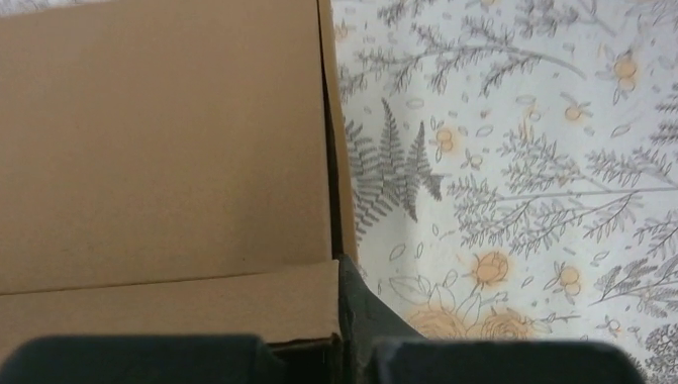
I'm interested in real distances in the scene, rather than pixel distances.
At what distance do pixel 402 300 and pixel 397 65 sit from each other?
145 mm

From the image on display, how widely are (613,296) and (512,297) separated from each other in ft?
0.19

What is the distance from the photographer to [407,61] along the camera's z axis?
10.95 inches

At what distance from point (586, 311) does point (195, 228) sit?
221 mm

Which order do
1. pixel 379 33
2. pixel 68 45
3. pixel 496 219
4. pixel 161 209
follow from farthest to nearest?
pixel 379 33 > pixel 496 219 > pixel 68 45 > pixel 161 209

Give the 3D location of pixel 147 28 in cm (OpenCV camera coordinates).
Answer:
(-9.1, -7.7, 20.7)

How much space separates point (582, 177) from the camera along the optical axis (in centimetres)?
26.1

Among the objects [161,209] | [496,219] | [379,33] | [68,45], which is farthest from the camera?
[379,33]

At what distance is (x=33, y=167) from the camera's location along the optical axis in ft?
0.65

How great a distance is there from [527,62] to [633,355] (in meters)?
0.18

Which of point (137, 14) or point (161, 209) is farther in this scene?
point (137, 14)

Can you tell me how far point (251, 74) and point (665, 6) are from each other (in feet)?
0.85

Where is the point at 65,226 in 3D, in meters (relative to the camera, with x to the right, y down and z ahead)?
(-0.121, 0.015, 0.189)

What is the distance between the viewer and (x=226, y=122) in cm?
19.6

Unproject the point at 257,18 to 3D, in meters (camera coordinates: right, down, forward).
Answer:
(-0.038, -0.081, 0.208)

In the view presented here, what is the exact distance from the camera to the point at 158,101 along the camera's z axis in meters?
0.20

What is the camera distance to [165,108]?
0.20 meters

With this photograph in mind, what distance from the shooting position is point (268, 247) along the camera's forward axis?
18.4 cm

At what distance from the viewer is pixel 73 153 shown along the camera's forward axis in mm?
197

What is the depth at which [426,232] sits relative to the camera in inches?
10.32

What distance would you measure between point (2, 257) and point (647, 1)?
14.97 inches

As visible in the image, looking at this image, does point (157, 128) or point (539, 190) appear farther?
point (539, 190)

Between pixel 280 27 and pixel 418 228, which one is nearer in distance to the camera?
pixel 280 27
